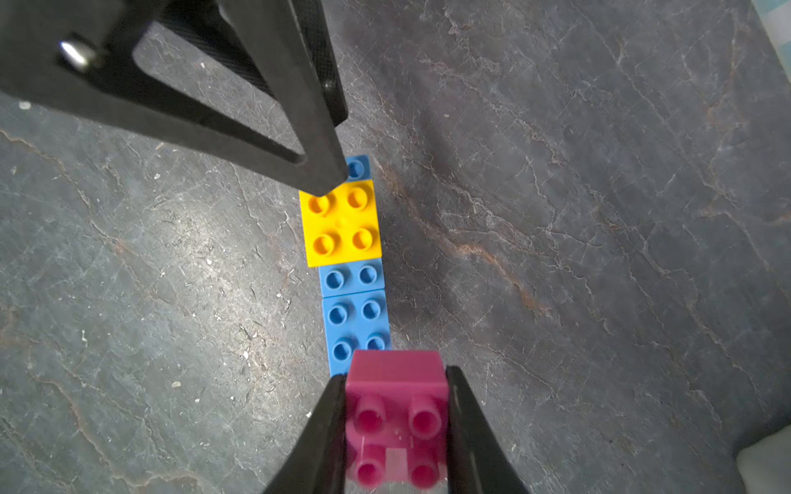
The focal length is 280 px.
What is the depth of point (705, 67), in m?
0.228
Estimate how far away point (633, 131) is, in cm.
22.5
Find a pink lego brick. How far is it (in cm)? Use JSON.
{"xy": [396, 383], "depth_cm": 8.7}
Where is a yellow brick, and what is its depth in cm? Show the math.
Position in the image: (339, 215)
Opposite edges: (303, 228), (377, 218)
Span in the image = √((377 − 303)² + (228 − 218)²) = 75 px
Real span ≈ 3.2 cm
Depth = focal length × real span ÷ span in the image = 280 × 3.2 ÷ 75 = 11.9 cm
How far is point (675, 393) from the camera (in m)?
0.224
